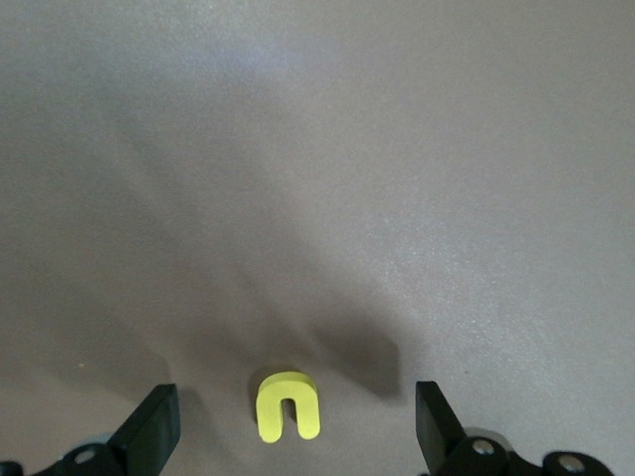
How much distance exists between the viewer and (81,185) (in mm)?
146

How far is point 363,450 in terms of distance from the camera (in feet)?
0.527

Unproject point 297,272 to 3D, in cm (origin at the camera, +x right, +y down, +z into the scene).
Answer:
(-0.7, 1.3, 15.2)

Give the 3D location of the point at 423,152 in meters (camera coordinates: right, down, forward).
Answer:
(0.040, -0.032, 0.149)

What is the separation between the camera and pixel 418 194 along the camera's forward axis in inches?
5.94

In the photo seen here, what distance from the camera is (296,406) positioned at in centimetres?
15.0

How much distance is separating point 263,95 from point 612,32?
133 mm

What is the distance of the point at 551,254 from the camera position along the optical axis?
156mm

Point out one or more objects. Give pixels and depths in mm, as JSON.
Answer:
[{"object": "small yellow letter", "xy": [287, 389], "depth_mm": 148}]

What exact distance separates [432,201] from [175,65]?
10.5 centimetres

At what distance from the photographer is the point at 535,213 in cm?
15.4

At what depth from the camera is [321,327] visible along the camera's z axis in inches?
6.08

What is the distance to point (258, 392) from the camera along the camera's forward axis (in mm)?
149

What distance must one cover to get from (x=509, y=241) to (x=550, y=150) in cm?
3.8

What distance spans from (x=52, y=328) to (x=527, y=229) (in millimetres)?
184
